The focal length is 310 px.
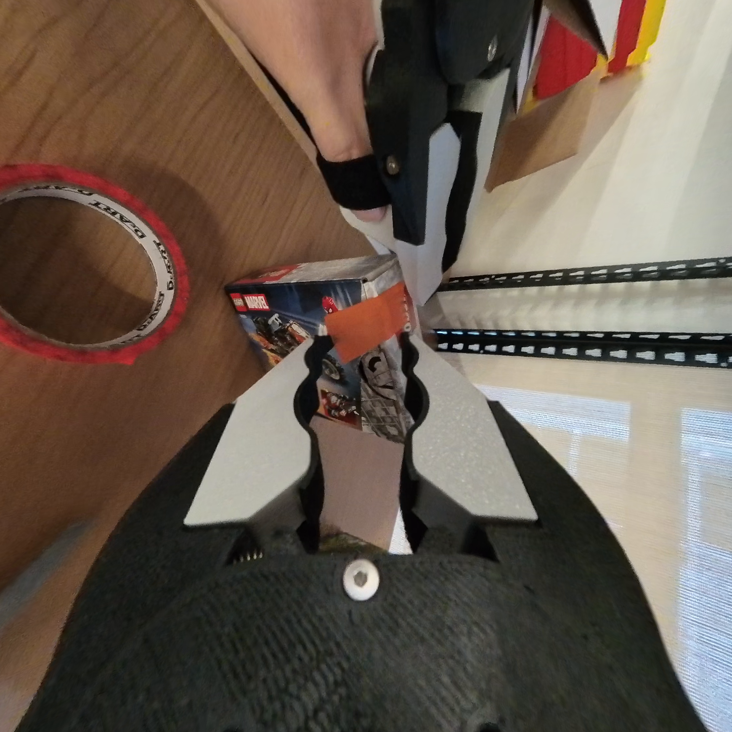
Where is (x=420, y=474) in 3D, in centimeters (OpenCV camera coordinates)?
(1.3, 2.5, 7.1)

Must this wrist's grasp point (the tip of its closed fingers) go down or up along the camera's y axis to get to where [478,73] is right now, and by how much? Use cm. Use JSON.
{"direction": "up", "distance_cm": 8.3}

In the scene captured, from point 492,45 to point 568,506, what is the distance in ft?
0.46

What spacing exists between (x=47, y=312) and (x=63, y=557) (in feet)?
0.45

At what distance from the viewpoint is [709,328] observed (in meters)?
0.42

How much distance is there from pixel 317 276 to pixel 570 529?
164 mm

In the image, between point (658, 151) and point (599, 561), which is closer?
point (599, 561)

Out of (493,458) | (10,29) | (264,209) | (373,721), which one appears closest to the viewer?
(373,721)

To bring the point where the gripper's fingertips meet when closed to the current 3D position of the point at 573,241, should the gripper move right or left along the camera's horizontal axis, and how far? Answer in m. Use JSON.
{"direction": "right", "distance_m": 0.373}

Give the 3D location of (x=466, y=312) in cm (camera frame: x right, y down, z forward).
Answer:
(20.0, -10.8, 61.2)

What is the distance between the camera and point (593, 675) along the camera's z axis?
41 mm

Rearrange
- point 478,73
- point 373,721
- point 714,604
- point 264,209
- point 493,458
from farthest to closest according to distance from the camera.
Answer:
1. point 714,604
2. point 264,209
3. point 478,73
4. point 493,458
5. point 373,721

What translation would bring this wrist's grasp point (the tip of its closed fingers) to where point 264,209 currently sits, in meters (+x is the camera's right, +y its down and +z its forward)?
(-0.087, -0.123, 0.114)

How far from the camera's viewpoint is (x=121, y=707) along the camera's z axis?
0.04m

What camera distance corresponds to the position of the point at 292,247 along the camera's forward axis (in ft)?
0.97

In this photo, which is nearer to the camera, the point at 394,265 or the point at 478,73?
the point at 478,73

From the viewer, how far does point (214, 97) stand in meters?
0.23

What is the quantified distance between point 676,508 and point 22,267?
634mm

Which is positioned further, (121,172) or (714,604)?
(714,604)

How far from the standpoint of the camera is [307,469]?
73mm

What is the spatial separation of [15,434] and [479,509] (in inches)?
8.87

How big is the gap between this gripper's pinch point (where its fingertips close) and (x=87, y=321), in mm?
163

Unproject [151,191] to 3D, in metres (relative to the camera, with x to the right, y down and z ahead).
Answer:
(-0.138, -0.112, 0.198)

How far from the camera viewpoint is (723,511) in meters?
0.35

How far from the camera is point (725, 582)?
335 mm

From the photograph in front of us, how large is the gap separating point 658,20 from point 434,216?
2.654 ft

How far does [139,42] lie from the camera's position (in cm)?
18.6
